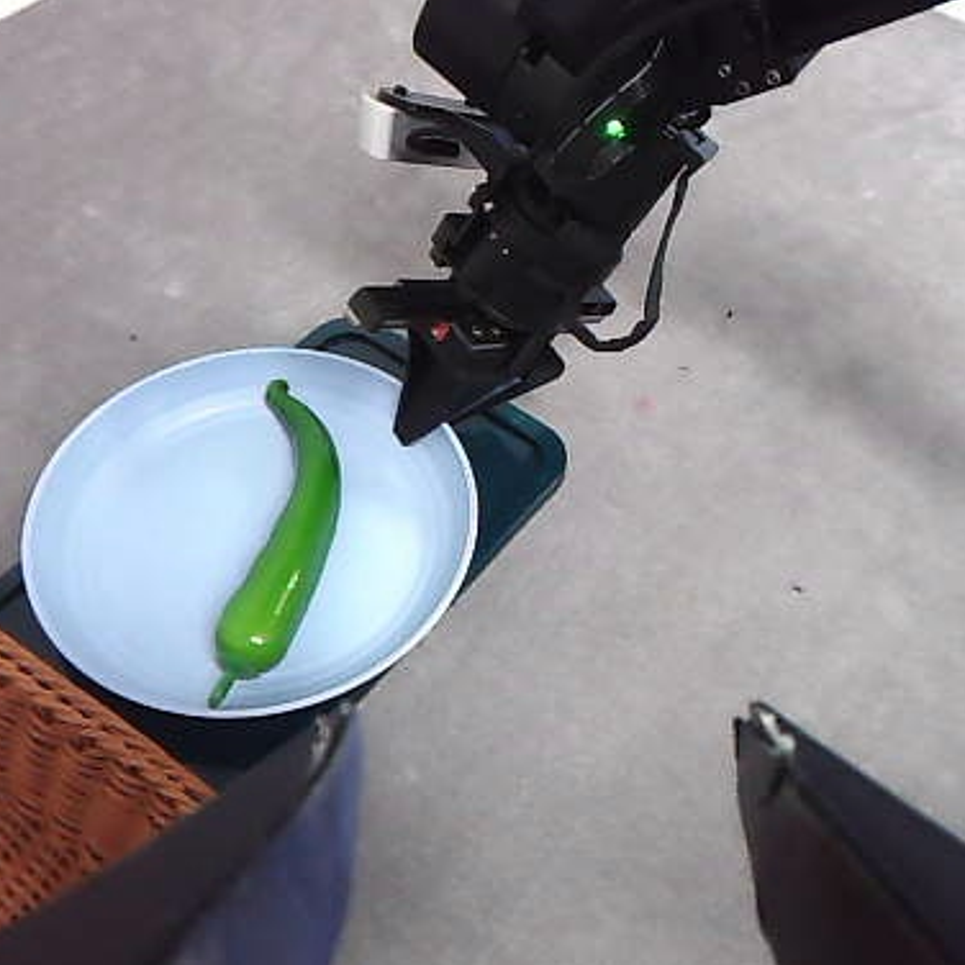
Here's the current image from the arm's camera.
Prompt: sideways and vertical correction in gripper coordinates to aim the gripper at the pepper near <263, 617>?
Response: Move 0.124 m left and 0.146 m down.

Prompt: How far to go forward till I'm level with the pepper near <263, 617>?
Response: Something like 0.337 m.

